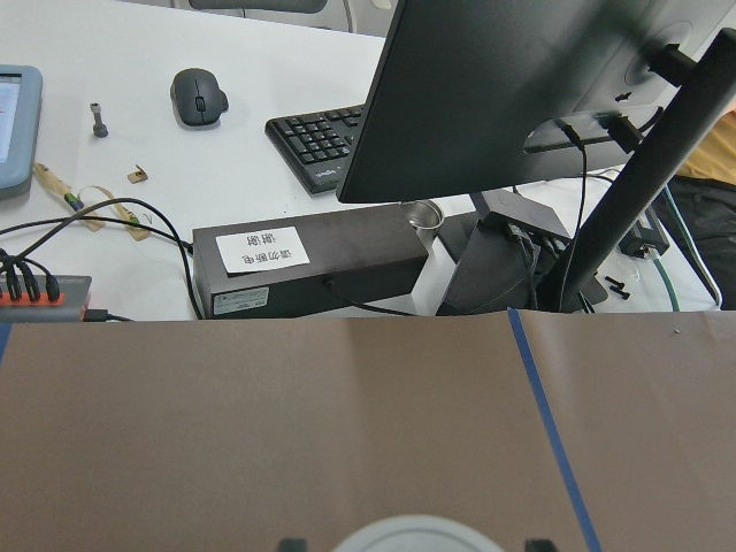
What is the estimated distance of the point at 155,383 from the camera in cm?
37.0

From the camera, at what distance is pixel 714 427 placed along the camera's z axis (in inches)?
18.08

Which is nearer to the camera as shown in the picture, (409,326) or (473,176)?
(409,326)

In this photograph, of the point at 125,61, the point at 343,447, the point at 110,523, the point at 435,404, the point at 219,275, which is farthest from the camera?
the point at 125,61

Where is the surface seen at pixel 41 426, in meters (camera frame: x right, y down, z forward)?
(-0.207, 0.096, 0.335)

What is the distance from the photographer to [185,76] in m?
0.713

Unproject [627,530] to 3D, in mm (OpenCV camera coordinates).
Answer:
(186, 185, 382)

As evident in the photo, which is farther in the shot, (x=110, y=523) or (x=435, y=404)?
(x=435, y=404)

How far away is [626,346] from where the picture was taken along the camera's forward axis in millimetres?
495

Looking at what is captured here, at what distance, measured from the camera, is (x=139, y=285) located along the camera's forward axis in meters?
0.536

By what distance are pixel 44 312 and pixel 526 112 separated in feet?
1.490

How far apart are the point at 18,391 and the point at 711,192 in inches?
49.39

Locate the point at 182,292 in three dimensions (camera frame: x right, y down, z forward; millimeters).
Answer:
(-191, 19, 543)

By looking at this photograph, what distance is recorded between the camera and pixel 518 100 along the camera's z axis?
17.55 inches

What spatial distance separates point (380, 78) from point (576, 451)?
318 mm

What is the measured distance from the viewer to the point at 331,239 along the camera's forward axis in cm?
54.3

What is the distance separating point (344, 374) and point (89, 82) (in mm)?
577

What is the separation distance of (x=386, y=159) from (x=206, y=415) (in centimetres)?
24.5

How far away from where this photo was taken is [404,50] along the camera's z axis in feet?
1.183

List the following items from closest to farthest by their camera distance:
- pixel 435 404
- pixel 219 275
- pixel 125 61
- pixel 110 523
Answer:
pixel 110 523
pixel 435 404
pixel 219 275
pixel 125 61

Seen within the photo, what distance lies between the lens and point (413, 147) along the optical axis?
1.465 ft

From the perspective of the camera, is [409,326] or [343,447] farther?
[409,326]

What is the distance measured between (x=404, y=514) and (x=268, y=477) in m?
0.093
